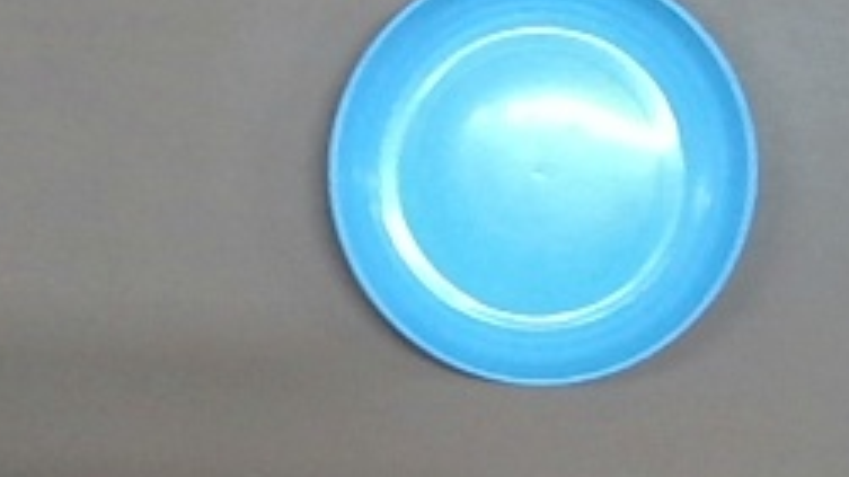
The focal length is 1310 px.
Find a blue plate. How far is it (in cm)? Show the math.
Pixel: (542, 153)
Edges: (329, 172), (755, 172)
Size in the image = 755 - 329 = 426 px
True size: about 19.9 cm
Depth = focal length * true size / size in the image = 1310 * 19.9 / 426 = 61.2 cm
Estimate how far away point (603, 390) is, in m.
0.64
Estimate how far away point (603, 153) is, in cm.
62.5
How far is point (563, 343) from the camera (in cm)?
62.2
